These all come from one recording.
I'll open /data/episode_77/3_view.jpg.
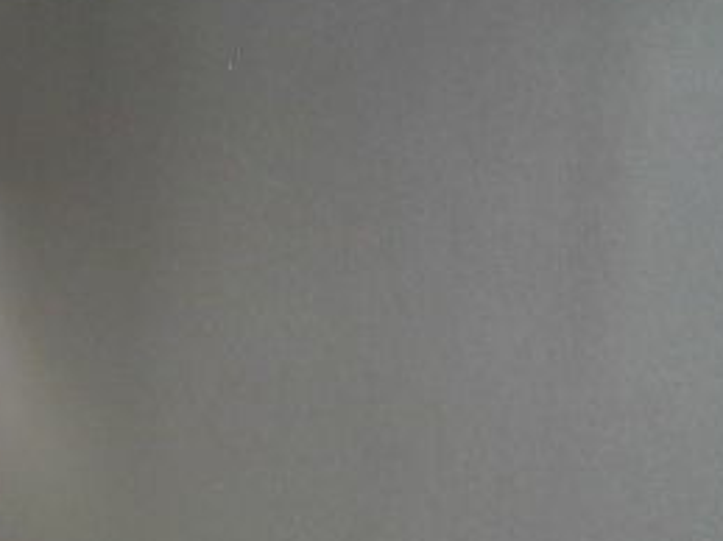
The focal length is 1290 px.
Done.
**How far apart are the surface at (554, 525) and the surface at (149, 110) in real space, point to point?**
16.0 cm

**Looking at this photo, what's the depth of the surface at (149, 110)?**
35.6 cm

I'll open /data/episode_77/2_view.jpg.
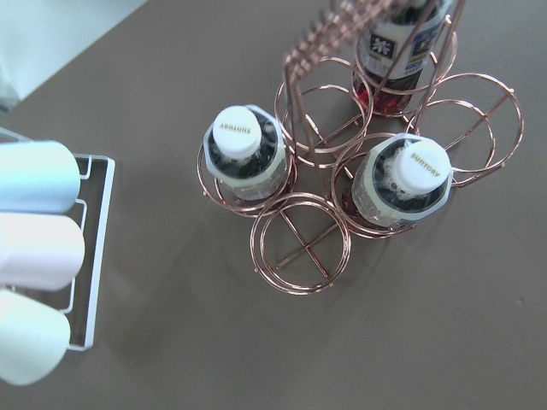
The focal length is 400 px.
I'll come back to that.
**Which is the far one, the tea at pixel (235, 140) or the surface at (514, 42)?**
the surface at (514, 42)

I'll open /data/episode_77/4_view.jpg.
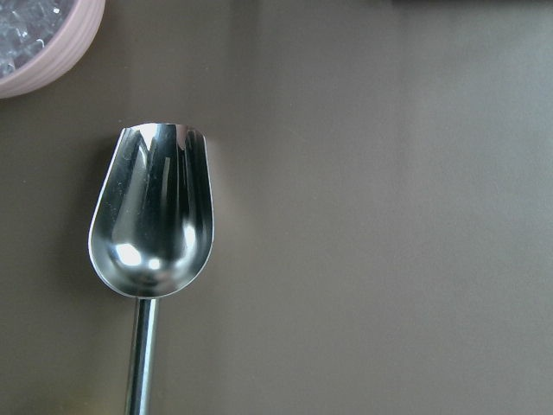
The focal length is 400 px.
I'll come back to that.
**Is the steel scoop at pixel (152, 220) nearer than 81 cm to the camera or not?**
yes

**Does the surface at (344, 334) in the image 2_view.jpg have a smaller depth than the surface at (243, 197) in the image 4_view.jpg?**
no

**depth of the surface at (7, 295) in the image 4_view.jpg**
35.8 cm

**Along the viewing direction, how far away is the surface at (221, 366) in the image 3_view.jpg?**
35.3 cm

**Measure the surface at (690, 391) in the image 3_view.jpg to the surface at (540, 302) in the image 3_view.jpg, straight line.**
4.8 cm

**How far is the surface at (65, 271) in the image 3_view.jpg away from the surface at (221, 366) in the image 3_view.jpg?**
5.0 cm

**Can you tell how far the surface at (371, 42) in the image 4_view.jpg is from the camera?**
35.6 cm

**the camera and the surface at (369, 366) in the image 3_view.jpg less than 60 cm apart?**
yes

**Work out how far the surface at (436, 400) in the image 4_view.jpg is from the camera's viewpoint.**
36.0 cm

